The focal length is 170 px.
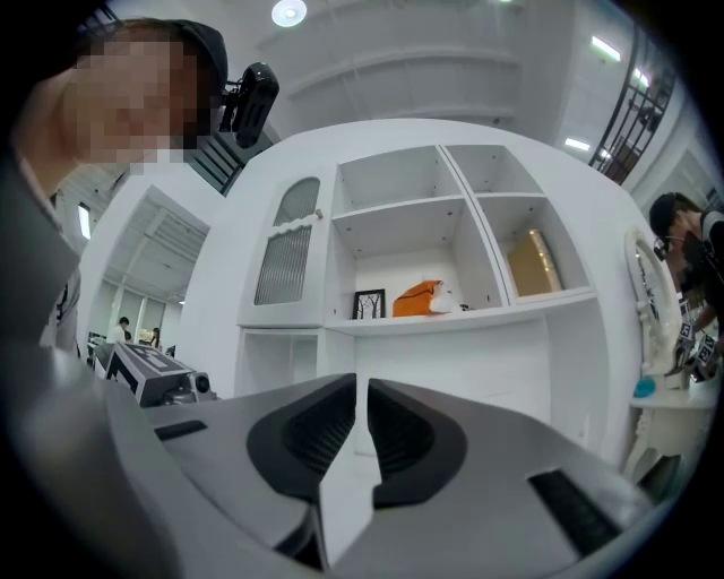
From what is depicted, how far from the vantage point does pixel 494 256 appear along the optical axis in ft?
1.042

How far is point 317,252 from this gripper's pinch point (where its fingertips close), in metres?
0.379

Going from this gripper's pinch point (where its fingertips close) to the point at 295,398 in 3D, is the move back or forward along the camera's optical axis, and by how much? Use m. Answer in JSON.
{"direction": "back", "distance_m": 0.038}

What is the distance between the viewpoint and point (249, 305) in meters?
0.443

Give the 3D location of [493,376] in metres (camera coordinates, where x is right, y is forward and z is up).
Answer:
(0.402, 0.410, -0.269)

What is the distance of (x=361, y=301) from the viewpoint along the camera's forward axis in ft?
1.983

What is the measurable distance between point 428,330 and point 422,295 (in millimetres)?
175

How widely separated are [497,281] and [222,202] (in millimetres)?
2405

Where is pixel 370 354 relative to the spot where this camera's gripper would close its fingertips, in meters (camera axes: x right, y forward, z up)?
(0.035, 0.436, -0.167)

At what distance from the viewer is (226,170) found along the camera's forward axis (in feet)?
5.368

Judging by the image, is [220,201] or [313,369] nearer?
[313,369]

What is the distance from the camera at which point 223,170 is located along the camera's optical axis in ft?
5.223

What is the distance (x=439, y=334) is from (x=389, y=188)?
622 mm

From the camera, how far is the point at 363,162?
57.1 centimetres

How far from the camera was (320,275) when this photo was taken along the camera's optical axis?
1.347 feet

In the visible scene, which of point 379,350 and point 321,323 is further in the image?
point 379,350

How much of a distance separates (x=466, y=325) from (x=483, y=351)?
0.528 feet

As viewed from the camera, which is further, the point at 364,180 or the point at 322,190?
the point at 364,180

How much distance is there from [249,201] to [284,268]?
4.271 feet

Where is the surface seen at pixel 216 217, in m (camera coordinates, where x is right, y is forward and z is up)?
(-1.566, 1.429, 0.759)

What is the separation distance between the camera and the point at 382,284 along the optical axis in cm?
61.5

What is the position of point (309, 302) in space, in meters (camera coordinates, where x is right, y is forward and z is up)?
(-0.124, 0.391, -0.034)

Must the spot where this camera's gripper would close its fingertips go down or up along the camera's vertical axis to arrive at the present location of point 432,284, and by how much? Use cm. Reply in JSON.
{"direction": "up", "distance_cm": 6.1}

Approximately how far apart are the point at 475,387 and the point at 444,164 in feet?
2.356

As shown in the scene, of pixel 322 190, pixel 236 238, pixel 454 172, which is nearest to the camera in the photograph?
pixel 454 172

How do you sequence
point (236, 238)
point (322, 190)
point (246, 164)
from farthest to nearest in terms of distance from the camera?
point (246, 164), point (236, 238), point (322, 190)

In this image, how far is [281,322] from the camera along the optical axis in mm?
392
